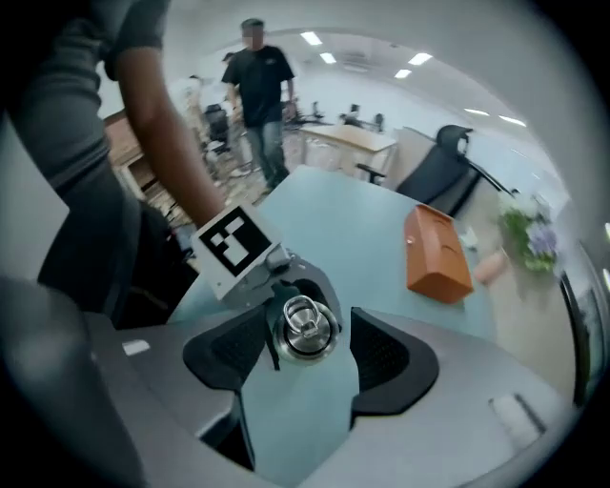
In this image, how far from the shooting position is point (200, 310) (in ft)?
0.692

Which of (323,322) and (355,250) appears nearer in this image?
(323,322)

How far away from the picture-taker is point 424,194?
0.561 meters

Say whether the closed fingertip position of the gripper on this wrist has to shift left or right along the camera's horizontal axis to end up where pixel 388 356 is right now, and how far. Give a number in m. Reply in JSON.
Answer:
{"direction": "right", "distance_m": 0.043}

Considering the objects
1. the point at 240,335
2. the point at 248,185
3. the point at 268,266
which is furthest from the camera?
the point at 248,185

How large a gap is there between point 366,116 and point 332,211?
5278mm

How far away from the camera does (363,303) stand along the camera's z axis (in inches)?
10.04

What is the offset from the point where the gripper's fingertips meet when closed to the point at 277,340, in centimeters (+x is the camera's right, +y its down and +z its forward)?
(-1.9, 3.9, 0.4)

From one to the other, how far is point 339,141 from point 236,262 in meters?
1.356

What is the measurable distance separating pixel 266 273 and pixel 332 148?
387.0 centimetres

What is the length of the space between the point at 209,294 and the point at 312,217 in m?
0.305

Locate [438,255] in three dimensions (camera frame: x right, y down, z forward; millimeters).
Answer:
(293, 40, 250)

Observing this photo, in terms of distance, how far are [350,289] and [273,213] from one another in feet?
0.899

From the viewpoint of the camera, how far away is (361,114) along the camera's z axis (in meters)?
3.592

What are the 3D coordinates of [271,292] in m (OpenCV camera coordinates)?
(-0.042, 0.064, 0.160)

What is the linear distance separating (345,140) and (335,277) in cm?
125.3

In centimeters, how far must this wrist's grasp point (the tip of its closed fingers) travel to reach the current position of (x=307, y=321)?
2.2

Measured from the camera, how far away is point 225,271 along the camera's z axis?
0.127m

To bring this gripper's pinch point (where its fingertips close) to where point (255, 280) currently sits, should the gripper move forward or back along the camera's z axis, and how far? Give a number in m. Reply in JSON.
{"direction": "forward", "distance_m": 0.047}

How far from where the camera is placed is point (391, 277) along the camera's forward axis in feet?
0.964

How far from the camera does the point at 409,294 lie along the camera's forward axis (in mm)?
268

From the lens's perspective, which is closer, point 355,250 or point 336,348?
point 336,348

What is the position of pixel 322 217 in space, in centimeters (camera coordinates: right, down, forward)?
(4.4, -5.7, 39.5)

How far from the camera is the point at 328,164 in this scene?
252.1 centimetres

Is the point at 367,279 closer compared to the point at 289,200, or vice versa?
the point at 367,279

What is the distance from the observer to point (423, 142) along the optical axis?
905 millimetres

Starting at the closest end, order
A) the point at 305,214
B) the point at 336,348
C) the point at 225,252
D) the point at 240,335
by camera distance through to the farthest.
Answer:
1. the point at 240,335
2. the point at 225,252
3. the point at 336,348
4. the point at 305,214
